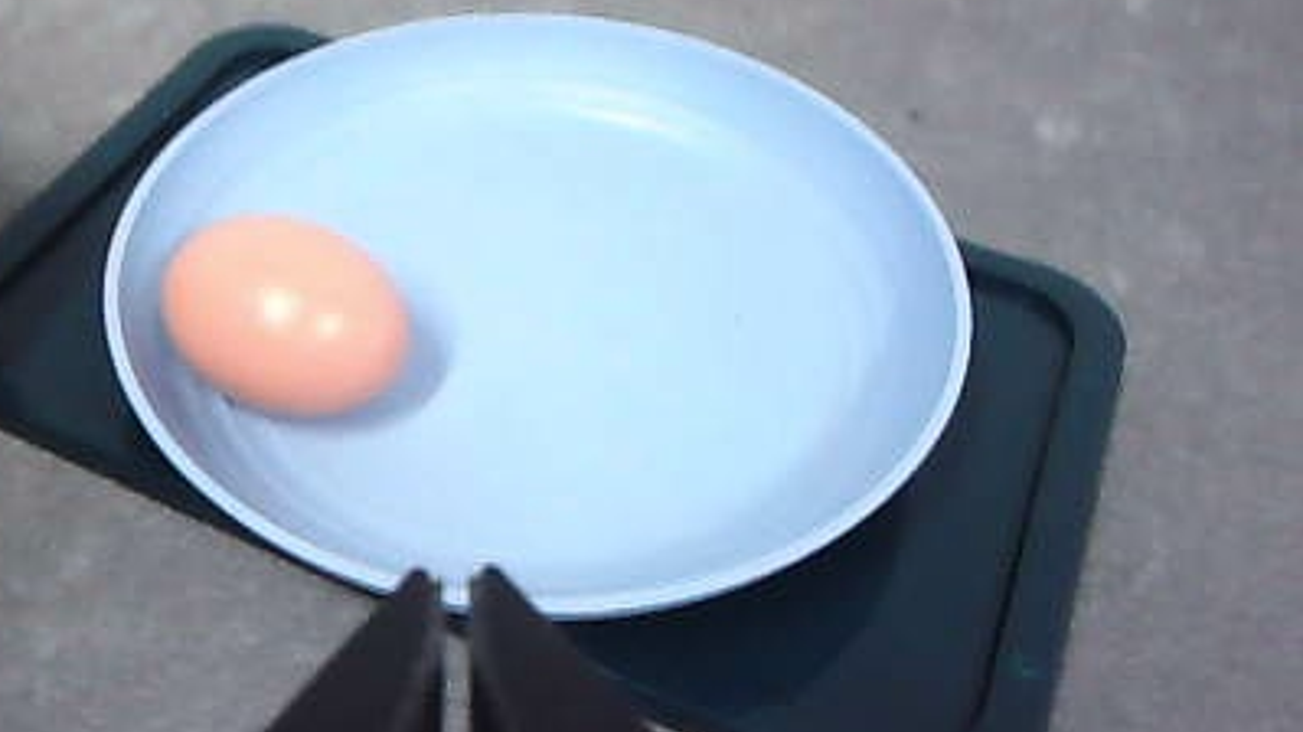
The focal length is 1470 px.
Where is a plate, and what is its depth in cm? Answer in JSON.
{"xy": [677, 279], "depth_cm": 37.2}
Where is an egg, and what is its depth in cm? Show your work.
Location: (279, 308)
Edge pixels: (170, 257), (398, 371)
Size in the image = sqrt((398 - 170)^2 + (371 - 257)^2) = 255 px
Real size ≈ 5.7 cm
Depth = focal length * real size / size in the image = 1470 * 5.7 / 255 = 32.9 cm
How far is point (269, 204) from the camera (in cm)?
38.1
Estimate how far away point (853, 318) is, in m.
0.358
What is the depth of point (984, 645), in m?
0.307
